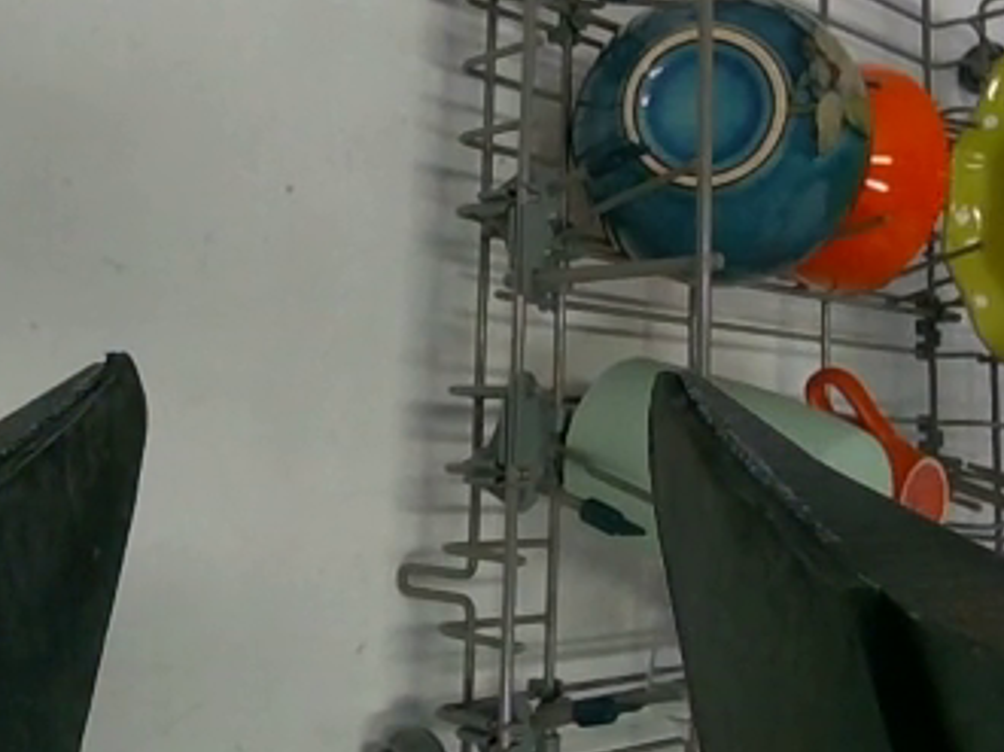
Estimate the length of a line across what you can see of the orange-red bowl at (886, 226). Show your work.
Actual size ≈ 9.5 cm
Edges: (853, 288), (921, 89)
Apparent size = √((921 − 853)² + (288 − 89)²) = 210 px
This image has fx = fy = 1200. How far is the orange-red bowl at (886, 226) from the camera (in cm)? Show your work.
Depth = focal length × actual size ÷ apparent size = 1200 × 9.5 ÷ 210 = 54.3 cm
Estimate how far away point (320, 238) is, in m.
0.462
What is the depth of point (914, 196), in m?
0.518
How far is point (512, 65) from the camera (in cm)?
52.6
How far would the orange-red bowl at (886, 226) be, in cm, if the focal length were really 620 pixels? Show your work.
Depth = focal length × actual size ÷ apparent size = 620 × 9.5 ÷ 210 = 28.0 cm
